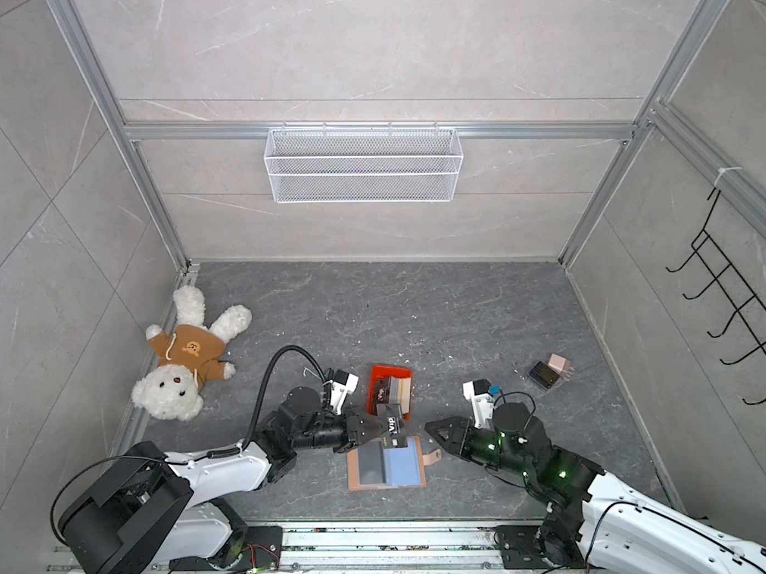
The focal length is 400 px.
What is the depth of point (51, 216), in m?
0.740
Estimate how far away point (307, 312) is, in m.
1.114
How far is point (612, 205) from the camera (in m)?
1.078
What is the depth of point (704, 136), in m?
0.782
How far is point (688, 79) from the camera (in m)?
0.840
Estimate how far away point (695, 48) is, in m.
0.799
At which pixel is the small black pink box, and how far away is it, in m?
(547, 373), 0.967 m
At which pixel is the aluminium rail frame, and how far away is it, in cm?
(339, 564), 74.2 cm
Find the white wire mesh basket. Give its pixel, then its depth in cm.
(302, 170), 90.3 cm
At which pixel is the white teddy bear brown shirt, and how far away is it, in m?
(191, 352), 0.932 m
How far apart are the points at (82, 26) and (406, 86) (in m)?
0.650
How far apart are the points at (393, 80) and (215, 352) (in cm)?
74.2
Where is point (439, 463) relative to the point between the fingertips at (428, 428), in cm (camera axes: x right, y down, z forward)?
3.3, 9.5, 5.9
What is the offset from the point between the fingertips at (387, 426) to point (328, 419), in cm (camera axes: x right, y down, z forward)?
-11.1, -3.0, -5.1
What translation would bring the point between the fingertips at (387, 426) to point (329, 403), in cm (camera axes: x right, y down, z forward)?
-10.9, -5.5, -3.6
